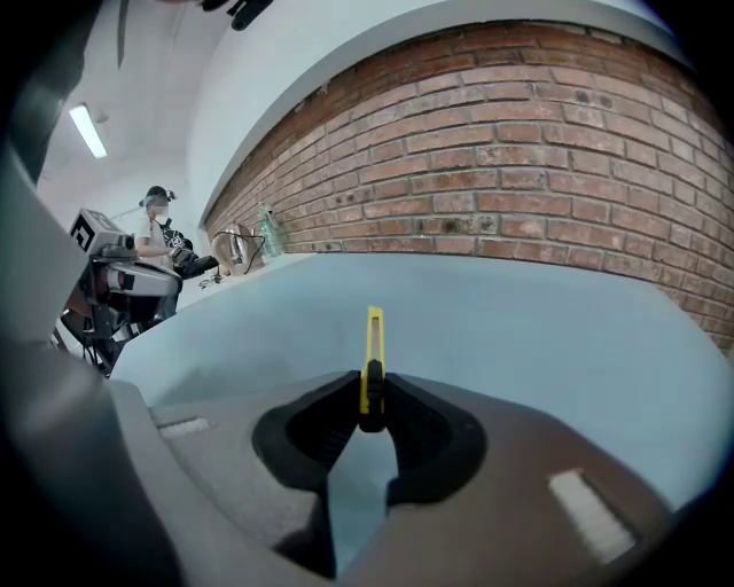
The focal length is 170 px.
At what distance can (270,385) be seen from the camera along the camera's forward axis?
156 mm

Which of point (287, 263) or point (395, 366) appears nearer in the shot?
point (395, 366)

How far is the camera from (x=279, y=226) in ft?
2.875

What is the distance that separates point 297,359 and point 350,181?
57.8 centimetres

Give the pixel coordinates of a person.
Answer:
(155, 248)

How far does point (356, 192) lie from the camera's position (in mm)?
542

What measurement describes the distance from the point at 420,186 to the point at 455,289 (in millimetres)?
323

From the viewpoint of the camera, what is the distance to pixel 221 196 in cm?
127.8

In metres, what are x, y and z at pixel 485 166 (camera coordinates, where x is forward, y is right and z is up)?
(0.318, 0.270, 0.304)

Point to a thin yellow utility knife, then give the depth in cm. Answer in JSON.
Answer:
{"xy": [373, 351], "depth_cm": 12.5}

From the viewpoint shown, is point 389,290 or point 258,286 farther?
point 258,286

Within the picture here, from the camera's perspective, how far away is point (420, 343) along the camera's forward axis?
186 millimetres

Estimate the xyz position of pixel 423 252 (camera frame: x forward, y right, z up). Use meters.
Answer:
(0.507, 0.155, 0.123)

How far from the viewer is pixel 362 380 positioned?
10.4cm

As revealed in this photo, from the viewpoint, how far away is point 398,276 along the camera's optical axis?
371mm

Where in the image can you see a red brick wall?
(552, 150)

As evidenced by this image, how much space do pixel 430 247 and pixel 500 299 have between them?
29.4cm

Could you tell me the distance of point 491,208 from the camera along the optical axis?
354mm

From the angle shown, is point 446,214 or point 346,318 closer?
point 346,318

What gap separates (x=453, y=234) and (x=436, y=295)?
0.842 ft
